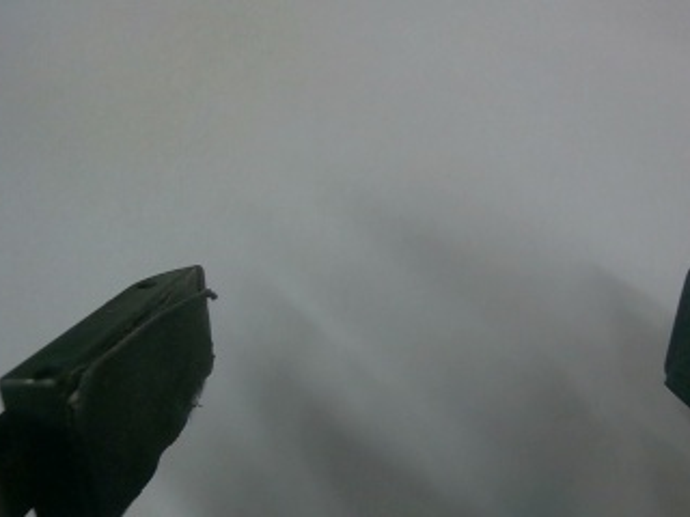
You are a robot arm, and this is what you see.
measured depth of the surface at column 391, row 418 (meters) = 0.119
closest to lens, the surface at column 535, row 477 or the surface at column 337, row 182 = surface at column 535, row 477
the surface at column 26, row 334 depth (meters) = 0.150
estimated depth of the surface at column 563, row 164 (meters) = 0.150
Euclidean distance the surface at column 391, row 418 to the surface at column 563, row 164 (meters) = 0.099
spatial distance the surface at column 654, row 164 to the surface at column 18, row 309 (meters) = 0.208
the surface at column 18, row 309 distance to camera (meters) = 0.155
